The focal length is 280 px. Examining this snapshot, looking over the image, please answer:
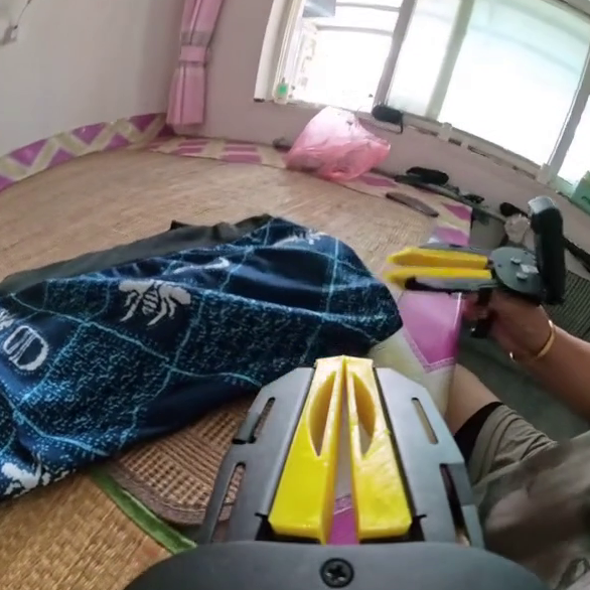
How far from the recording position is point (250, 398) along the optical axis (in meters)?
0.221

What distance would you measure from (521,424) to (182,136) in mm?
2073

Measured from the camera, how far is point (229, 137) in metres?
1.547

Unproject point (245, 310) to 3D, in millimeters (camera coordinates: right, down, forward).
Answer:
(-43, 12, 244)

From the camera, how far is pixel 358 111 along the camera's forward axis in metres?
1.217

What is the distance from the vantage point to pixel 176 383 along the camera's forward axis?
21.9 centimetres

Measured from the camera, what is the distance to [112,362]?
203 mm

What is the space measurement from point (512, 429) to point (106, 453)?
1.619ft

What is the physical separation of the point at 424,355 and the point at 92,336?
1.086 feet

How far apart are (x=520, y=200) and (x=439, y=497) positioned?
1411 mm

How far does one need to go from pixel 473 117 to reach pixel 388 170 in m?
0.538

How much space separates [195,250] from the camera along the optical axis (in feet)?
1.225

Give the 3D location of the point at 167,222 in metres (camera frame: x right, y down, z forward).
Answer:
(-0.231, -0.138, 0.497)

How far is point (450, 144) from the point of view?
1067 mm

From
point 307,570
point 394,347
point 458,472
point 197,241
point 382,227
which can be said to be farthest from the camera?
point 382,227

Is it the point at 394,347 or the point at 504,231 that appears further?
the point at 504,231

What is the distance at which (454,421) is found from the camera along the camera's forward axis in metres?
0.368

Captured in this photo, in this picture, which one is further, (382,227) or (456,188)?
(456,188)

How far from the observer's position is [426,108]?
1.194 metres

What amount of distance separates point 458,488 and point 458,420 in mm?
406

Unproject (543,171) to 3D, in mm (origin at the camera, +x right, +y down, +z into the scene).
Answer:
(1051, -630, 914)

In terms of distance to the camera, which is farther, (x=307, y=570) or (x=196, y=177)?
(x=196, y=177)

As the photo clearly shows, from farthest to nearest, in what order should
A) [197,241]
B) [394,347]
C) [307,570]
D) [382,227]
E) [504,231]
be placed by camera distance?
[504,231]
[382,227]
[197,241]
[394,347]
[307,570]
